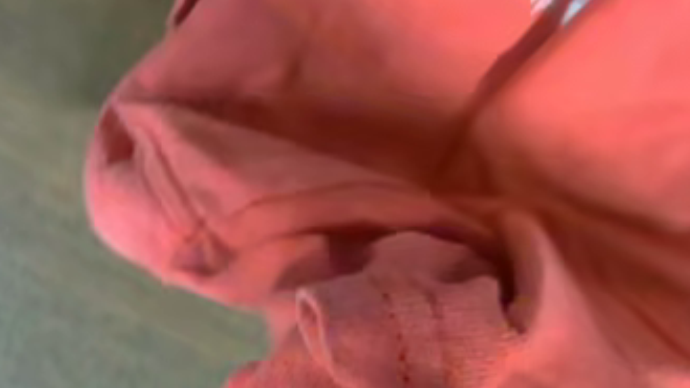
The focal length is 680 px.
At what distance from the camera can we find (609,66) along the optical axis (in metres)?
0.247

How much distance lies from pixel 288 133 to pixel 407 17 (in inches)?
2.22

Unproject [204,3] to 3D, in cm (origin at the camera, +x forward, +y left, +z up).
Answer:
(22.5, 4.4, 6.1)

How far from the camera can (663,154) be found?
0.261 metres

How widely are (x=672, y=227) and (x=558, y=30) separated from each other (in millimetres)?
96

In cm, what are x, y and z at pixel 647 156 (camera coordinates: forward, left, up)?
(26.0, -12.1, 1.5)

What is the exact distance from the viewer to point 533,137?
9.99 inches

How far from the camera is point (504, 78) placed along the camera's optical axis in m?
0.245

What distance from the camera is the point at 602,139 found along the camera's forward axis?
25.7 centimetres

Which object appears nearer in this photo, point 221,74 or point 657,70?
point 221,74

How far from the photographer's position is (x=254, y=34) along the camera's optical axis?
0.228m

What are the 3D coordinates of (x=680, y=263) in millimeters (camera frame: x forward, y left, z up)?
(263, -138, -28)

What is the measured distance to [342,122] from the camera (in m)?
0.240

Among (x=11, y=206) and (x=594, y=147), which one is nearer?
(x=11, y=206)

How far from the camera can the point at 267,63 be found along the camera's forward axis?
230 millimetres

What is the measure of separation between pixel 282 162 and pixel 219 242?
0.031m

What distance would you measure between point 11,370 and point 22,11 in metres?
0.115

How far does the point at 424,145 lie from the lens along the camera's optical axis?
0.815ft

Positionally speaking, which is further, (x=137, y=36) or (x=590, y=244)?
(x=590, y=244)

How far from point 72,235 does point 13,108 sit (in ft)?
0.146

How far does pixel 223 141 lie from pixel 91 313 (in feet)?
0.251
